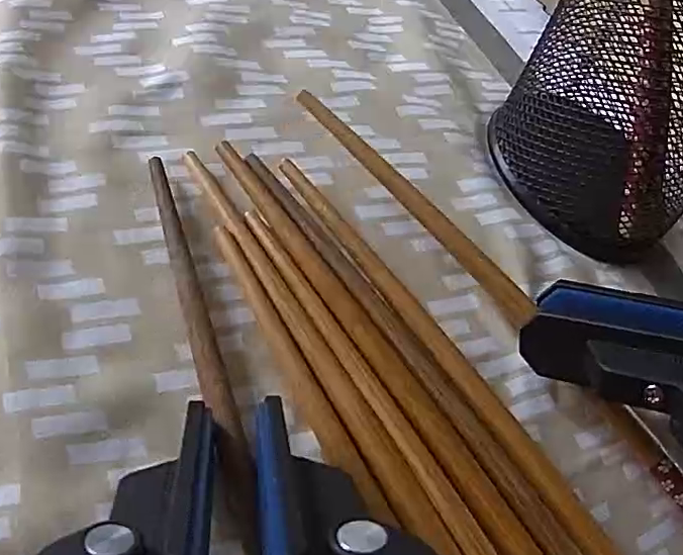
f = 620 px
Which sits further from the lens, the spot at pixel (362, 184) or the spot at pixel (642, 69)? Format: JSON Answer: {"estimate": "spot at pixel (362, 184)"}
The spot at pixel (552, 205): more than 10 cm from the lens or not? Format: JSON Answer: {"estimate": true}
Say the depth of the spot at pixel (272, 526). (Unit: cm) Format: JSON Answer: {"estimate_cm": 8.6}
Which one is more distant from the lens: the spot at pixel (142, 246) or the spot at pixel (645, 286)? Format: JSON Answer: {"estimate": "spot at pixel (645, 286)"}
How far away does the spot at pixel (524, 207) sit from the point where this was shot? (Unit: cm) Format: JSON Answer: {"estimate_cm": 20.8}
